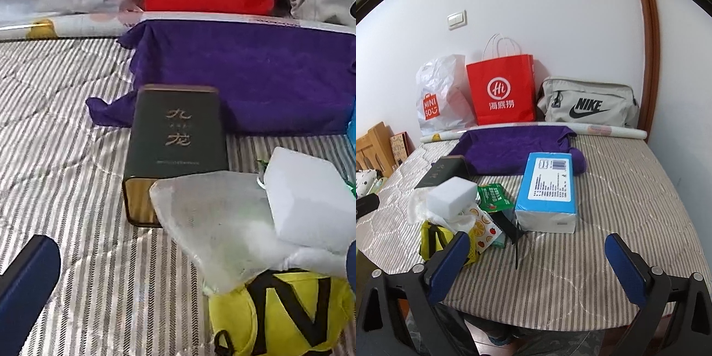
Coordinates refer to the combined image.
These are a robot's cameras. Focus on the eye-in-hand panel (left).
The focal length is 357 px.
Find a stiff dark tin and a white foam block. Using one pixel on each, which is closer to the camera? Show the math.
Stiff dark tin: at (174, 147), depth ~ 27.4 cm
White foam block: at (313, 200), depth ~ 20.1 cm
Comparison: 20.1 < 27.4
Closer: white foam block
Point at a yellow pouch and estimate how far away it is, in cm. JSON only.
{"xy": [283, 315], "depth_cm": 20.9}
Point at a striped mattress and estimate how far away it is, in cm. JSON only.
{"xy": [6, 176], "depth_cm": 31.8}
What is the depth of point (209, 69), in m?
0.471
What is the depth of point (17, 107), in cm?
39.7
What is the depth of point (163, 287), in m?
0.253
